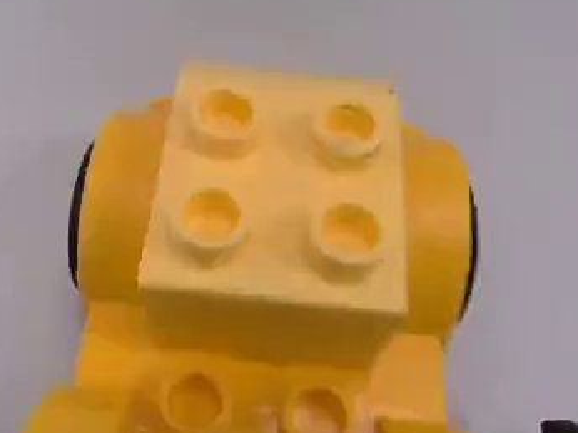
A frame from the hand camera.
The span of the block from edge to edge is 1.2 in.
